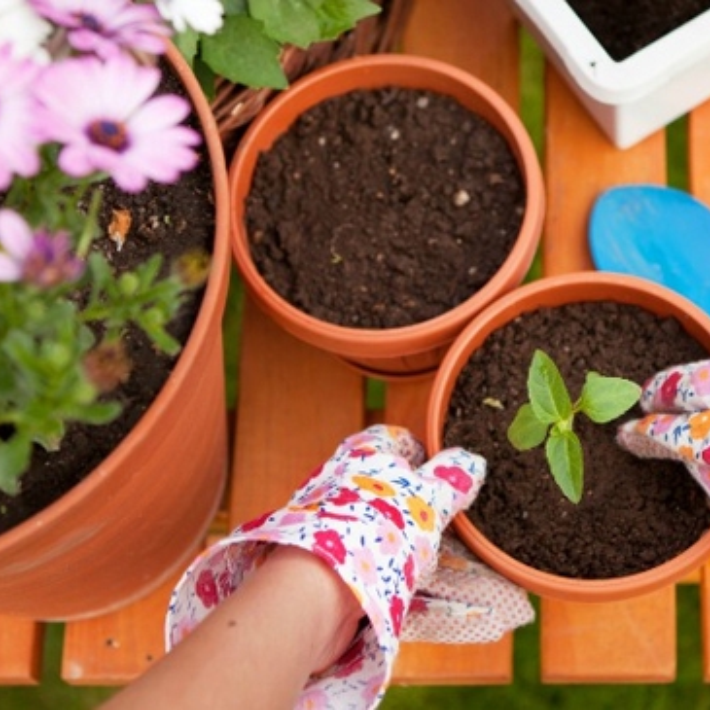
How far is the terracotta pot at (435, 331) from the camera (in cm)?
88.5
